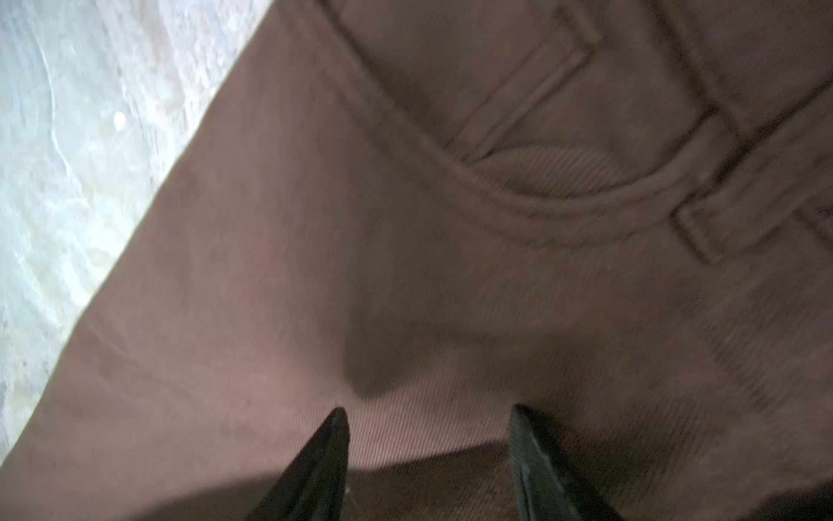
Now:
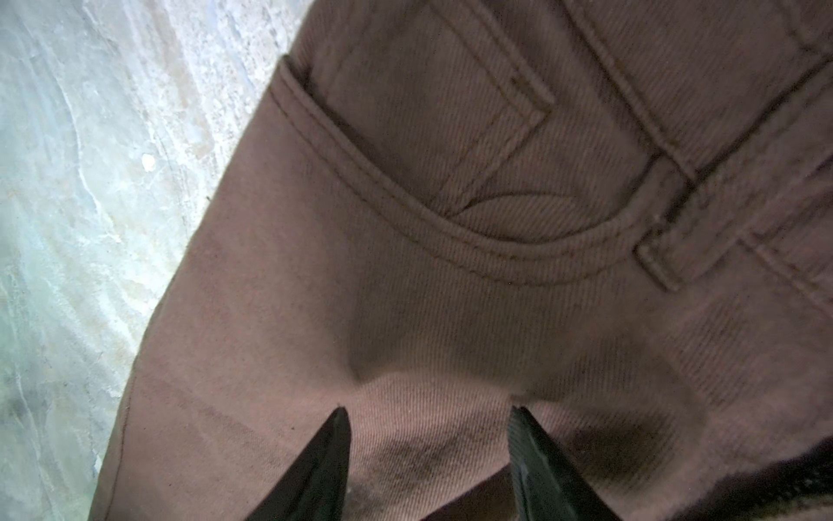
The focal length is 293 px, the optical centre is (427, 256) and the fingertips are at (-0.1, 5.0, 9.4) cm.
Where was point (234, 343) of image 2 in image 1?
[191, 295]
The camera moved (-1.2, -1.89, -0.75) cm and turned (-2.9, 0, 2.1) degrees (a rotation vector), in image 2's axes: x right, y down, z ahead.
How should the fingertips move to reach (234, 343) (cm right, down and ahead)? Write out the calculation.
Match in image 1: (191, 295)
Lens distortion: small, but non-square pixels can throw off triangulation
Estimated depth ≈ 13.5 cm
Right of the camera ≈ -9.0 cm
Down from the camera ≈ 3.8 cm
From the fingertips = (right, down, depth) - fingertips = (-9.0, 3.8, 13.5) - (-0.1, 5.0, 9.4) = (-8.9, -1.2, 4.1) cm
Between the fingers? no
